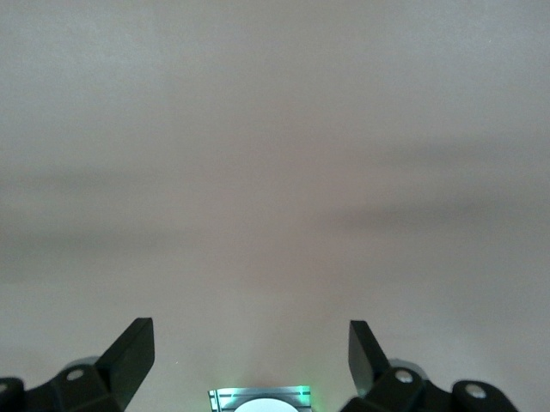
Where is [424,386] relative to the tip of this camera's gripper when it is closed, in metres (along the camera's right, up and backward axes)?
(0.056, 0.005, 0.063)

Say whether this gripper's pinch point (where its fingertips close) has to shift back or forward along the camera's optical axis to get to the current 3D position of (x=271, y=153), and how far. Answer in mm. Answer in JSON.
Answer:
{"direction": "forward", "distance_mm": 315}

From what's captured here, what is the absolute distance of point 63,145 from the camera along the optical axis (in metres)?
0.477

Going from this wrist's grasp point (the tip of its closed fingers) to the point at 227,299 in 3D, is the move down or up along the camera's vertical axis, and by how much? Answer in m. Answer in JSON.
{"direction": "down", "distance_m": 0.098}

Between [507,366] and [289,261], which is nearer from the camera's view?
[289,261]

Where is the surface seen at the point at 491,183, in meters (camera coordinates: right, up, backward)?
(0.320, 0.036, -0.492)

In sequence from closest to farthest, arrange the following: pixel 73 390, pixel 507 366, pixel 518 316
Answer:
pixel 73 390 → pixel 518 316 → pixel 507 366

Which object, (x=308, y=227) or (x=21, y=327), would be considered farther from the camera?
(x=21, y=327)

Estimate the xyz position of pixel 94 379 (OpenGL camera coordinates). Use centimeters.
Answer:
(-5.8, -5.5, -10.5)

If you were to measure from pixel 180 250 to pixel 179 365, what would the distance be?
0.243 metres

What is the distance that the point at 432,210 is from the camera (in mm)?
507

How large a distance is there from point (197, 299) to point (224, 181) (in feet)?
0.714

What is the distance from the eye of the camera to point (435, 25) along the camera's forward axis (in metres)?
0.421

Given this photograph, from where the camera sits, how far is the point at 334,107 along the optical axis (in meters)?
0.456

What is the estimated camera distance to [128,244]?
53.1 cm

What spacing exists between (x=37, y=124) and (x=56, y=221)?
149 millimetres

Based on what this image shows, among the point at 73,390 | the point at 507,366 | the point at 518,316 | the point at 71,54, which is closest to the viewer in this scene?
the point at 73,390

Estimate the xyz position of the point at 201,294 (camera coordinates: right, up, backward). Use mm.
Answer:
(-128, -148, -562)

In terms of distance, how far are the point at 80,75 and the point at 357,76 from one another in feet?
1.225

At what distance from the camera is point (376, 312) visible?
0.573 m

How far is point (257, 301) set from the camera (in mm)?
566

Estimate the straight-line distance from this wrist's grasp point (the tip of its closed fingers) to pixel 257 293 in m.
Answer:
0.407

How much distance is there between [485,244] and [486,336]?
0.190m

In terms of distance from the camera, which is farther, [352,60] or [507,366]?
[507,366]

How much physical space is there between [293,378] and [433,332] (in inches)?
10.66

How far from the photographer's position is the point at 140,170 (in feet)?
1.603

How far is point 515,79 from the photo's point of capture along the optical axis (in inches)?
17.41
